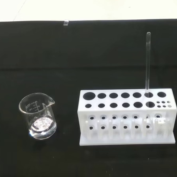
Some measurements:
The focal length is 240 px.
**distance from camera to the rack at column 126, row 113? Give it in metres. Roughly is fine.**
0.56

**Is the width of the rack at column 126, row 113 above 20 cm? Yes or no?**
No

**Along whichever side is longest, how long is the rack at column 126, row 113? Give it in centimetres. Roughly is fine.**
23

